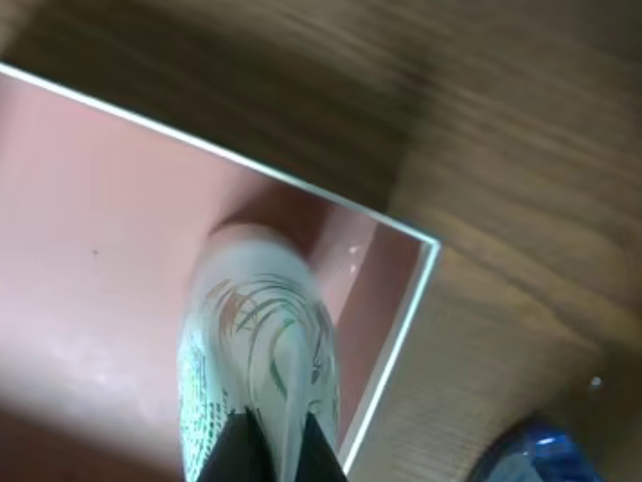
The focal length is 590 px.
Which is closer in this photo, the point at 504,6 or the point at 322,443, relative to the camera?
the point at 322,443

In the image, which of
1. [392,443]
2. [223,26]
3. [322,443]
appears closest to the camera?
[322,443]

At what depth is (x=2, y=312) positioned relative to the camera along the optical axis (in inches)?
10.19

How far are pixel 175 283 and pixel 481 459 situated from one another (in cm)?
17.0

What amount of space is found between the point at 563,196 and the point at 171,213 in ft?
0.594

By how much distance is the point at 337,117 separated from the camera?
0.873 ft

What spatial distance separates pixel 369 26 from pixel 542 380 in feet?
0.605

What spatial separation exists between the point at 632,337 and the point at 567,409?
0.046m

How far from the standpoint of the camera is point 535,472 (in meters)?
0.258

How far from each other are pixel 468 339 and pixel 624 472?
0.104 m

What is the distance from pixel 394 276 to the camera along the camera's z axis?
0.213 m

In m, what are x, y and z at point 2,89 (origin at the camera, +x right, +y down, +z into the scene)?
(-0.143, -0.068, 0.250)

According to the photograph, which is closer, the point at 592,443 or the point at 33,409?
the point at 33,409

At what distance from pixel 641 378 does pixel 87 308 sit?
0.266 meters

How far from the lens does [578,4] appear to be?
272mm

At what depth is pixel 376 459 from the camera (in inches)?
11.15

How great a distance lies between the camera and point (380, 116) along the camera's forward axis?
268 mm

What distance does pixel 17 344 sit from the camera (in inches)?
10.27

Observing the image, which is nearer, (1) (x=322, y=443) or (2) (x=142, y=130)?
(1) (x=322, y=443)

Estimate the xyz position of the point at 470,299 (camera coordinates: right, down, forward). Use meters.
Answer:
(0.069, 0.027, 0.280)

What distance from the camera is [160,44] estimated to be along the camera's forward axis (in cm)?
25.6

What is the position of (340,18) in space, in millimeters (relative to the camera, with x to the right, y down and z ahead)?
(8, -99, 262)

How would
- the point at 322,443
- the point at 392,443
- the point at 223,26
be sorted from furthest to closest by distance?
1. the point at 392,443
2. the point at 223,26
3. the point at 322,443
